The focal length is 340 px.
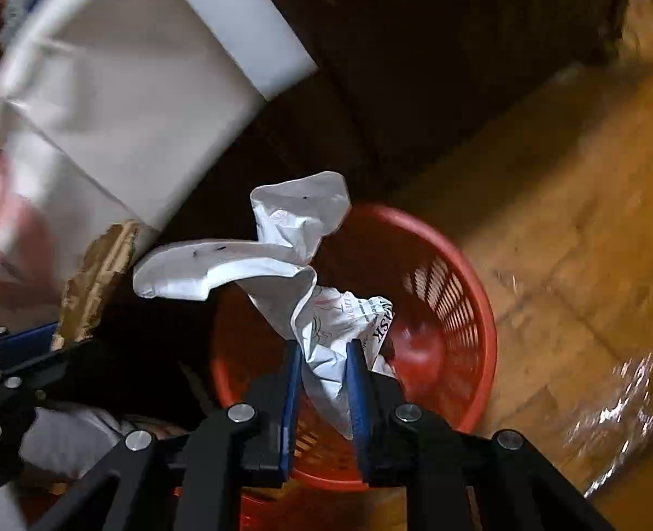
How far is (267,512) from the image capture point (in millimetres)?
408

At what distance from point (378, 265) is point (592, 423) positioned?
1.335ft

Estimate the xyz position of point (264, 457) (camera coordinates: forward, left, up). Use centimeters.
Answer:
(6.6, 1.4, -4.3)

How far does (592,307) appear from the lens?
39.0cm

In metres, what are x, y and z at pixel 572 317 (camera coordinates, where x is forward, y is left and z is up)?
(0.402, -0.365, -0.076)

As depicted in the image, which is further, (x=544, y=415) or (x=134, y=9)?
(x=544, y=415)

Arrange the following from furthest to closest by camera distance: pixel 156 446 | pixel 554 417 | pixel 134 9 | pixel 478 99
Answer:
1. pixel 478 99
2. pixel 554 417
3. pixel 134 9
4. pixel 156 446

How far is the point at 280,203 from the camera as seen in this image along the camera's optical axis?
15.2 cm

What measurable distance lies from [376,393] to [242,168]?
0.300m

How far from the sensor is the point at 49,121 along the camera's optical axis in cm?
14.2

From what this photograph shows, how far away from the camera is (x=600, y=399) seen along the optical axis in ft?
1.130

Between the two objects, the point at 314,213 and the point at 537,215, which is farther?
the point at 537,215

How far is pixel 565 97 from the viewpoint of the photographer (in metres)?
0.472

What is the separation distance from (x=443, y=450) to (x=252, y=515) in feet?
1.619

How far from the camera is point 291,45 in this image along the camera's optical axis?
16.7 cm

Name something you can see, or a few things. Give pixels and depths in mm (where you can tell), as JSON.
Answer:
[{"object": "cardboard", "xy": [98, 281], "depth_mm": 152}, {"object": "crumpled white wrapper", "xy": [290, 254]}, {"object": "bed", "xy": [432, 57], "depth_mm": 336}]

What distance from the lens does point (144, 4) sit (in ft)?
0.447

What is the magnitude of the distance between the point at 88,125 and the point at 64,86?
3.3 centimetres
